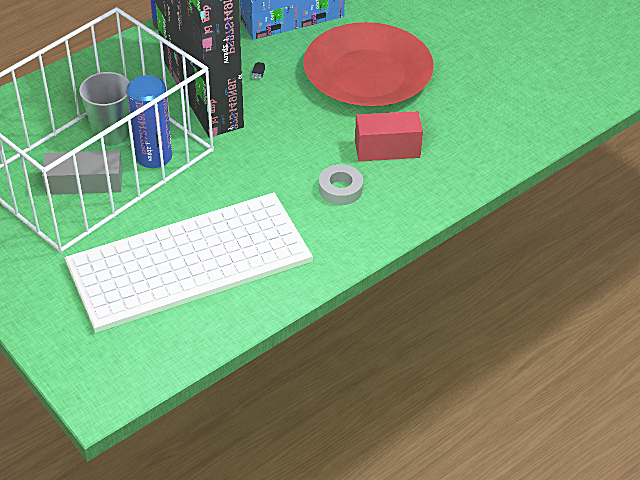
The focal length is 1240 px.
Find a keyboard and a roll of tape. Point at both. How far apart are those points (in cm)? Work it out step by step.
Keyboard: pixel (186, 261), depth ≈ 162.9 cm
Roll of tape: pixel (343, 176), depth ≈ 175.0 cm
Offset across the image ≈ 23.9 cm
Depth offset = 175.0 - 162.9 = 12.1 cm
Straight-line distance = √(offset across the image² + depth offset²) = √(23.9² + 12.1²) = 26.8 cm
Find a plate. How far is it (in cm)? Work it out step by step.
Pixel: (368, 64)
Edges: (304, 64), (433, 64)
Size in pixels = 433 - 304 = 129 px
True size ≈ 19.8 cm
Depth = focal length · true size / size in pixels = 1240 · 19.8 / 129 = 190.3 cm
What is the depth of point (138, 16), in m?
3.023
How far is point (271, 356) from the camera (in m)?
2.332
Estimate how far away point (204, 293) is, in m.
1.603
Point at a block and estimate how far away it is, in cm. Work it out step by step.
Pixel: (388, 136)
Edges: (355, 138), (422, 134)
Size in pixels = √((422 - 355)² + (138 - 134)²) = 67 px
True size ≈ 9.7 cm
Depth = focal length · true size / size in pixels = 1240 · 9.7 / 67 = 179.5 cm
